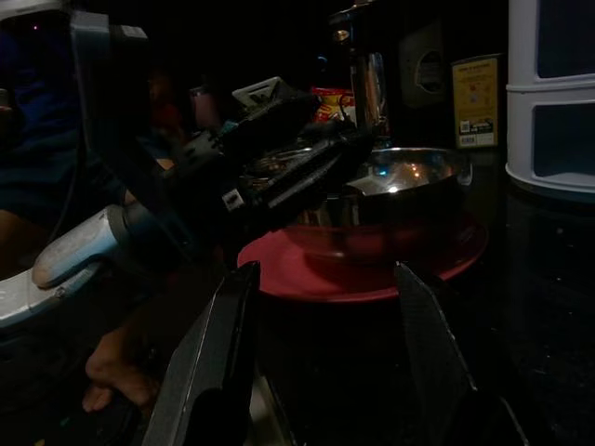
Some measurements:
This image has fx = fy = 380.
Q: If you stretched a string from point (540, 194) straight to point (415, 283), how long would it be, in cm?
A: 38.2cm
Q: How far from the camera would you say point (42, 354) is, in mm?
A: 195mm
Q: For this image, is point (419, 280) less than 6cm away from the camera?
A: Nope
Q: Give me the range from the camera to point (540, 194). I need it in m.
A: 0.400m
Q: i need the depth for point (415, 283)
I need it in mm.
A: 97mm
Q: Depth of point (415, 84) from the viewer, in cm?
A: 62.0cm
